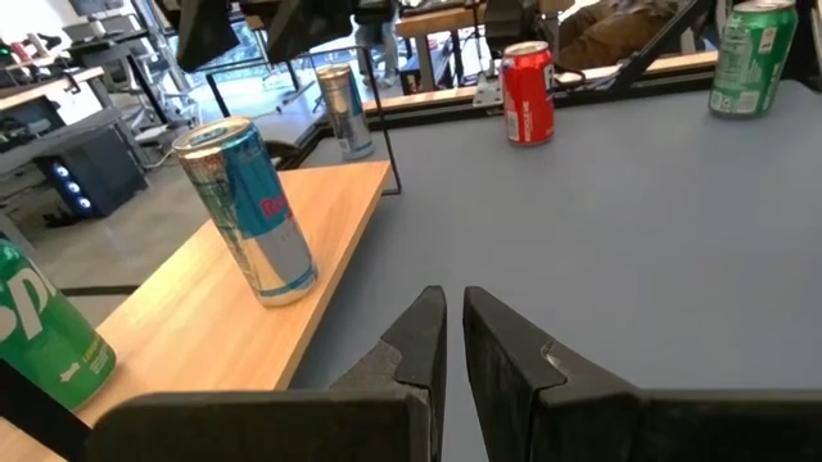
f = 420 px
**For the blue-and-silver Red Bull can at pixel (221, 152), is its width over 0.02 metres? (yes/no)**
Yes.

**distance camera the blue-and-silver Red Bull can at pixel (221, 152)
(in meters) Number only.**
0.257

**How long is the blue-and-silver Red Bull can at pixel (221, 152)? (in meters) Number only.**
0.140

